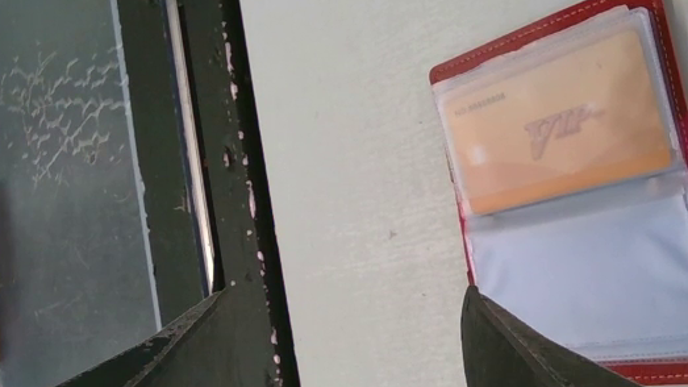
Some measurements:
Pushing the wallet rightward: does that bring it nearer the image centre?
No.
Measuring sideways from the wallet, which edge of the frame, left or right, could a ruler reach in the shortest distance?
Right.
